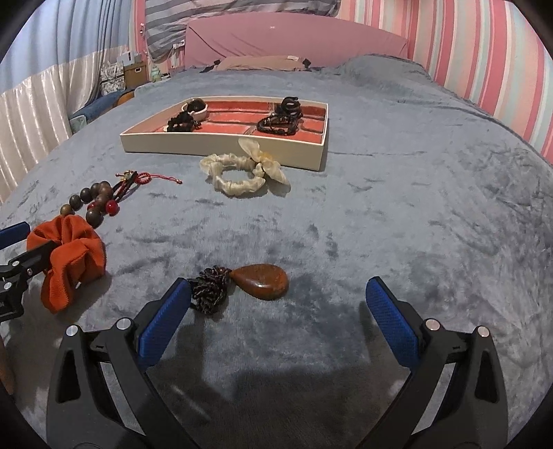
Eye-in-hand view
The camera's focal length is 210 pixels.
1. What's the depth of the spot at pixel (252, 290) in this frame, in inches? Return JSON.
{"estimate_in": 5.3}
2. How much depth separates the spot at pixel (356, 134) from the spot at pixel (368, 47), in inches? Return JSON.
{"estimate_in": 35.0}
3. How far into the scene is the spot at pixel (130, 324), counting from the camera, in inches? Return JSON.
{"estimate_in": 2.4}
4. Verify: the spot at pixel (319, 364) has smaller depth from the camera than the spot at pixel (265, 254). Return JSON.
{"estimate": true}
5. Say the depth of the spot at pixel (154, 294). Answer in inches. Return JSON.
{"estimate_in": 4.9}
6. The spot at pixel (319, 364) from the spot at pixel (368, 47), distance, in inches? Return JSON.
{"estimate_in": 81.5}
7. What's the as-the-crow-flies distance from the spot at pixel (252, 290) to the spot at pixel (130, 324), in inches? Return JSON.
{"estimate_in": 3.3}
